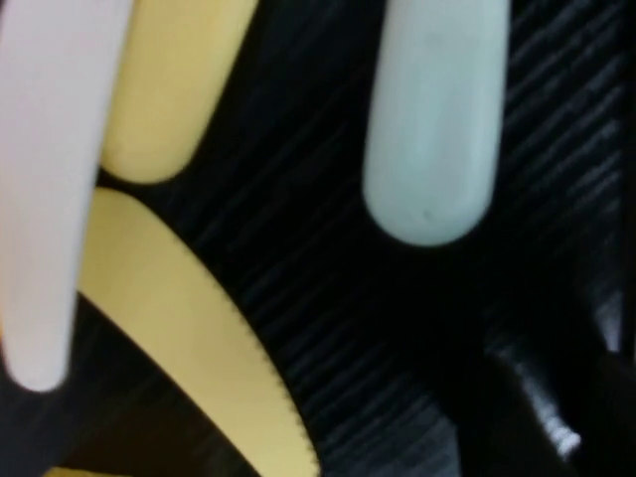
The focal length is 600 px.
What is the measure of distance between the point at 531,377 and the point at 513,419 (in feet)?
0.10

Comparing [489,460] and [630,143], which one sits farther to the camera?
[630,143]

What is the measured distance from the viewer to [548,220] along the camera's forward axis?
0.11 m

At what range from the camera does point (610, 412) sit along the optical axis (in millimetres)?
107

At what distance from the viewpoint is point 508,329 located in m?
0.11

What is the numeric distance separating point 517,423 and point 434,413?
0.03 m

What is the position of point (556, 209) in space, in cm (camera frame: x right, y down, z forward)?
(4.2, -0.7, 10.5)

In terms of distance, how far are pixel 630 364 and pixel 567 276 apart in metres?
0.02

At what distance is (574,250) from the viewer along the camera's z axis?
0.11 meters

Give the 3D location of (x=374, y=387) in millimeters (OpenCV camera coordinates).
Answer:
(12, 27, 116)

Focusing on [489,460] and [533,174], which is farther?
[533,174]

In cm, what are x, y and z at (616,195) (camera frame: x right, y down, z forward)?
(5.2, -0.9, 10.4)

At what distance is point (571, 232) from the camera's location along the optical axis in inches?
4.18

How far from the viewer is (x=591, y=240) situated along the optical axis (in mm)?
107

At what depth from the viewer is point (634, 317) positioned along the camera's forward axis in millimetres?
109

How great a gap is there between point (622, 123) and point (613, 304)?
32mm

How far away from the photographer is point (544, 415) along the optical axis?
4.45 inches

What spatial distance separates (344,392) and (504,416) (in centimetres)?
3.7

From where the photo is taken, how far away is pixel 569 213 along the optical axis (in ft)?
0.34

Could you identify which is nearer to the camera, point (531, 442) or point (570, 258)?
point (531, 442)
